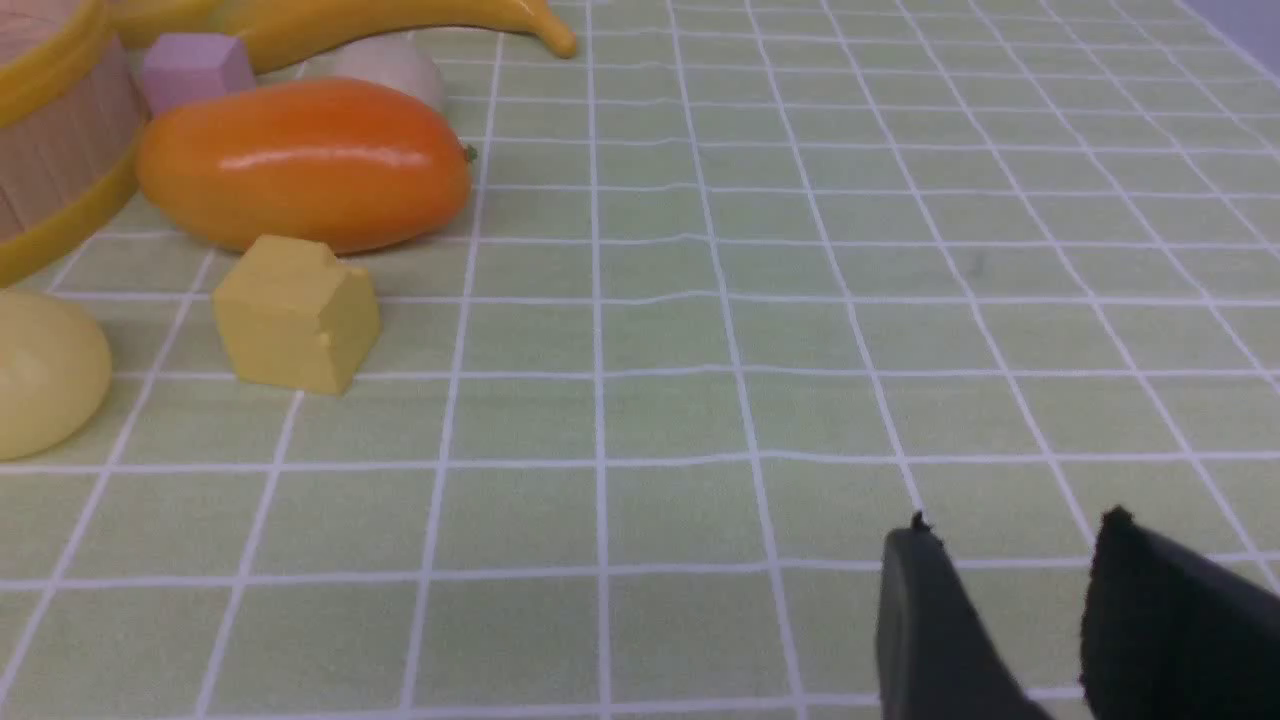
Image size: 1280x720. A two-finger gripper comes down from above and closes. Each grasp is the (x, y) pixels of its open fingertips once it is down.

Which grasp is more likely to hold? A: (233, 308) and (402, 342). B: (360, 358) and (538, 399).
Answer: A

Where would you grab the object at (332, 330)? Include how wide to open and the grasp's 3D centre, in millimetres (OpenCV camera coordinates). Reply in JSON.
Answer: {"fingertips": [[204, 327], [414, 347]], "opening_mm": 70, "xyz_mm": [-115, -13, 299]}

